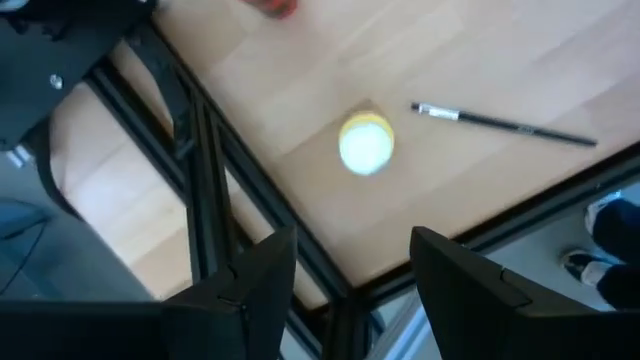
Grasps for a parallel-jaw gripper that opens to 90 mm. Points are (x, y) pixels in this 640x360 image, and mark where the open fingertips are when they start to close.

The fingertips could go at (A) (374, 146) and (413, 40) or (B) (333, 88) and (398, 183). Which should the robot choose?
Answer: B

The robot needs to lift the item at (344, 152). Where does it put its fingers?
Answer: [[323, 138], [410, 137]]

